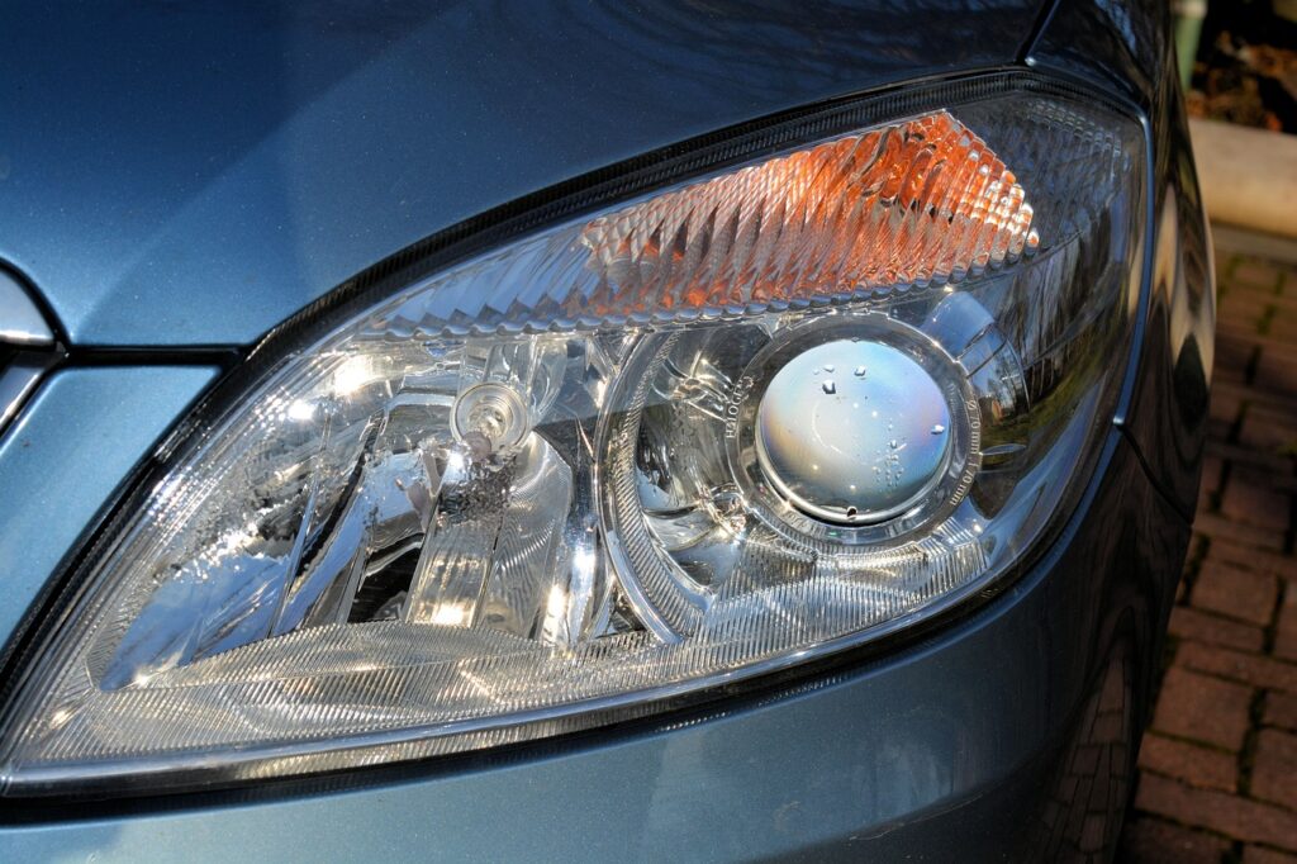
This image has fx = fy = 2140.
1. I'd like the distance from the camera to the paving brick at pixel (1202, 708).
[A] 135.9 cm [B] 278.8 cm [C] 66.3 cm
[B] 278.8 cm
